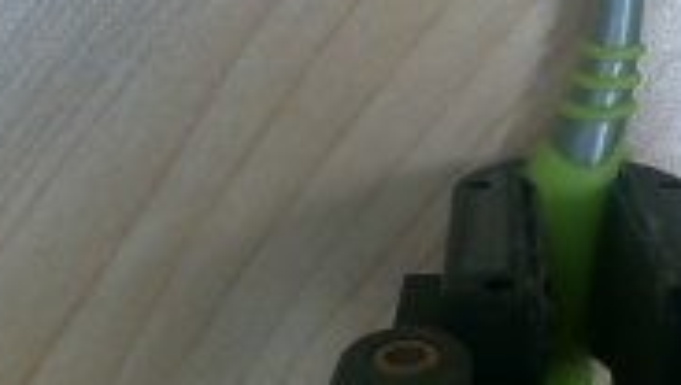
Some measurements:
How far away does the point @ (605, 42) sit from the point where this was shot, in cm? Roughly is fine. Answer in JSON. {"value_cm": 9}
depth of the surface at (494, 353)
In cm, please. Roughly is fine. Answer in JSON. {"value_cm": 7}
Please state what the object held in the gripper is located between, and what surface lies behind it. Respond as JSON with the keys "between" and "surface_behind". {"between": "the black gripper jaws", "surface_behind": "a wood-grain surface"}
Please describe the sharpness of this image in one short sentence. The image is somewhat blurry and lacks fine detail.
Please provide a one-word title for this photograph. Grip
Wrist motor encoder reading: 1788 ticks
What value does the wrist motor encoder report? 1788 ticks
